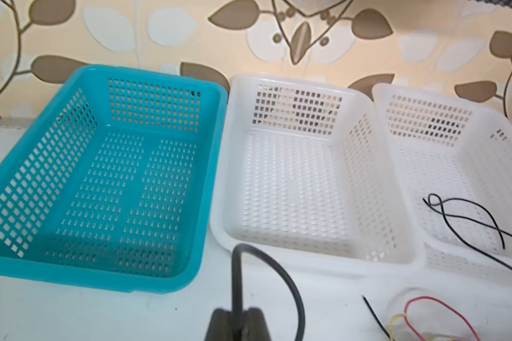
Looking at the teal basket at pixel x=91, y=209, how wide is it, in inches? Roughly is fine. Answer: 10
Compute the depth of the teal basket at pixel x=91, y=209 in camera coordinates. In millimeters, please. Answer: 469
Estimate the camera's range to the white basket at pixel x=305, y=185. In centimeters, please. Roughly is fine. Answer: 55
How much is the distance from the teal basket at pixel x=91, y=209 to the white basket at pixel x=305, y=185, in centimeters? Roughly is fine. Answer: 35
